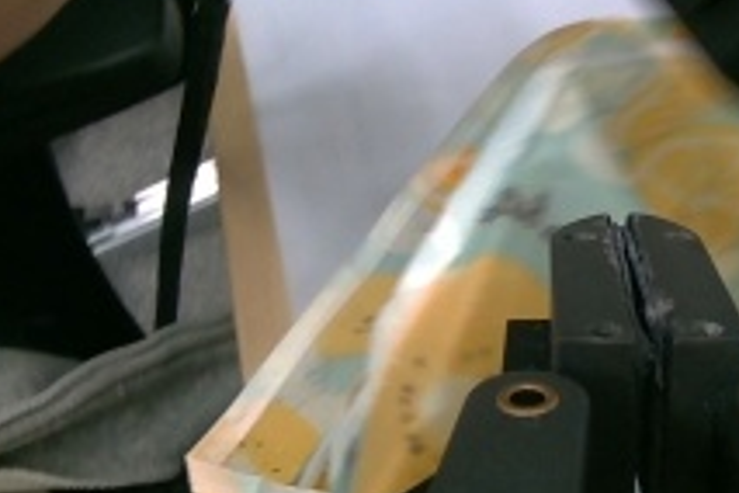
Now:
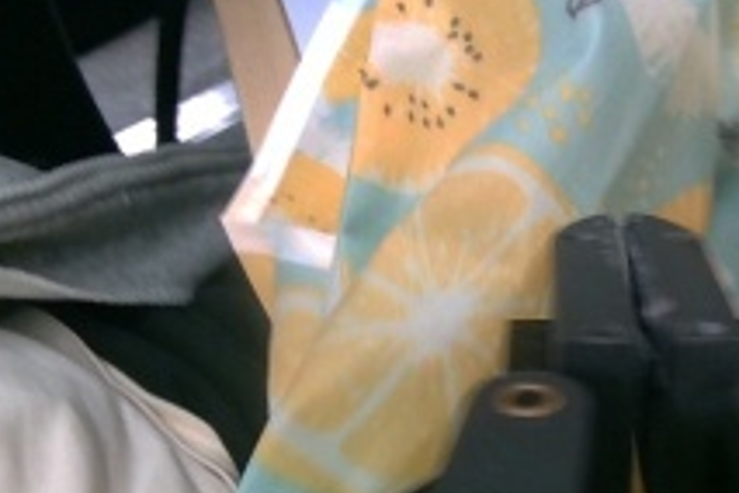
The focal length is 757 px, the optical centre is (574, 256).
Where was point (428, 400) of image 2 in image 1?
out of view
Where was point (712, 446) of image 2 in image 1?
on the gripper
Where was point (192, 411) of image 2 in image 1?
out of view
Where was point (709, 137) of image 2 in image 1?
out of view
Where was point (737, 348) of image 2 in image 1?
on the gripper
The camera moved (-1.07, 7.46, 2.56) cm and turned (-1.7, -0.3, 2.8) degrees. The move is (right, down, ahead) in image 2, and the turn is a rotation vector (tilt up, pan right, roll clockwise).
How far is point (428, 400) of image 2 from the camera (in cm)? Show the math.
Same point in image 1: out of view, so can't triangulate
Depth by eye ≈ 9.6 cm
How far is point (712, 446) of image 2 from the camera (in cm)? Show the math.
Same point in image 1: it moves with the camera, so can't triangulate
Depth by eye ≈ 7.8 cm
